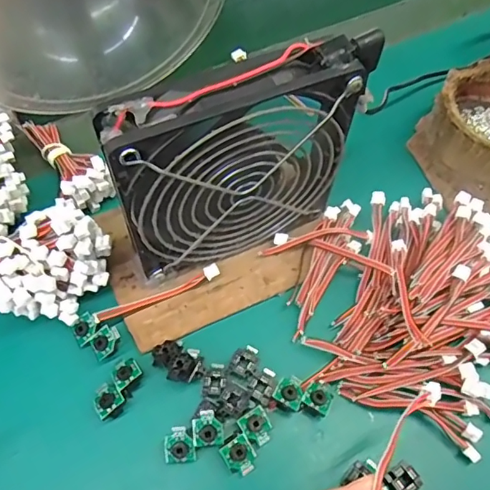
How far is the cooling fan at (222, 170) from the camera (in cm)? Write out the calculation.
Endpoints: (93, 127), (385, 39)
True size ≈ 15.8 cm
Apparent size = √((385 - 93)² + (127 - 39)²) = 305 px
Focal length ≈ 500 px
Distance from the camera = focal length · true size / apparent size = 500 · 15.8 / 305 = 25.9 cm
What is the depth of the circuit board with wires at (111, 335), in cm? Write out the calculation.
Endpoints: (94, 353), (215, 263)
True size ≈ 8.6 cm
Apparent size = √((215 - 94)² + (353 - 263)²) = 151 px
Distance from the camera = focal length · true size / apparent size = 500 · 8.6 / 151 = 28.5 cm
